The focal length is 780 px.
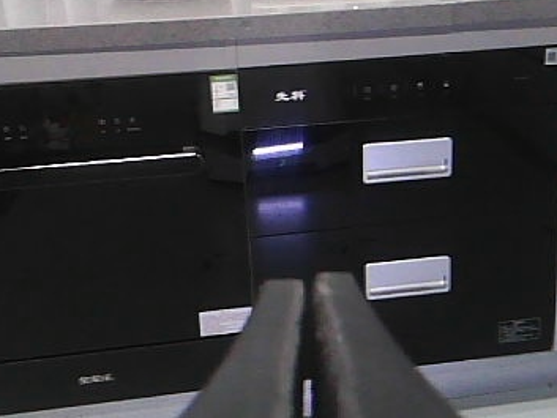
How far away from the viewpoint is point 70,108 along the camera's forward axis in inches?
49.81

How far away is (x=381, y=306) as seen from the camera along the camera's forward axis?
1.489 meters

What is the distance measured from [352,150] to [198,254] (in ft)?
1.082

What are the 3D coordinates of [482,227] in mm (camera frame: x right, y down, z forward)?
(379, 35, 1447)

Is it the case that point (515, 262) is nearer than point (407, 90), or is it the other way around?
point (407, 90)

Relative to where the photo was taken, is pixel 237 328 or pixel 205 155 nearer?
pixel 205 155

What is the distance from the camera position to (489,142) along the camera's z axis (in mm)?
1378

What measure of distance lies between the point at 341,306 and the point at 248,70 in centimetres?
119.5

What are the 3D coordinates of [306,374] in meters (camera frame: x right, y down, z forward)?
(0.004, 0.023, 0.112)

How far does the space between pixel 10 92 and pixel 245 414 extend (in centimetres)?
125.2

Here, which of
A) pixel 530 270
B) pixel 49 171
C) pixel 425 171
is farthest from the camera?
pixel 530 270

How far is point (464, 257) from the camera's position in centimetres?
146.8

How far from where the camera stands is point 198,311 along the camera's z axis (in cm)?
144.2

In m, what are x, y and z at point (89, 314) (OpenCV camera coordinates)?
(-0.333, 0.184, 1.411)

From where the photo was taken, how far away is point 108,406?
1503 millimetres

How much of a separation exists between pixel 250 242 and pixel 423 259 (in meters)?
0.329

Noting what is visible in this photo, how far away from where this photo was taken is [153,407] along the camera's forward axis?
1516 mm

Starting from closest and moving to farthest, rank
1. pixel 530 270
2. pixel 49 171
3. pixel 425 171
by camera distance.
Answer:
1. pixel 49 171
2. pixel 425 171
3. pixel 530 270

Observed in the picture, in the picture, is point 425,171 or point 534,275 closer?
point 425,171

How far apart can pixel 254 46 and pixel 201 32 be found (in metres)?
0.091

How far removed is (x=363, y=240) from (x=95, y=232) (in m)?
0.475

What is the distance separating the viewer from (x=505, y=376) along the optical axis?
1.595 meters

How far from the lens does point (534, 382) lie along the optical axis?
1611 millimetres
